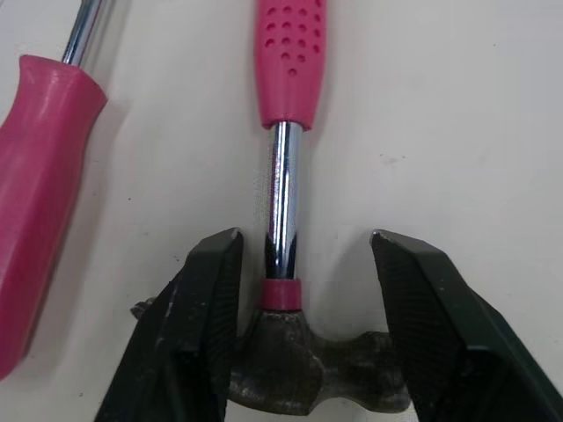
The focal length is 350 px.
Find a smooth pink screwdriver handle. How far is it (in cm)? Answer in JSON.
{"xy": [290, 47], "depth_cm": 8.8}
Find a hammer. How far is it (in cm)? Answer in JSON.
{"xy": [288, 369], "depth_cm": 8.0}
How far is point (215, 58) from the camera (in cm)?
10.5
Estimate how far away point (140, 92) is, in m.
0.10
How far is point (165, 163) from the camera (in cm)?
9.9
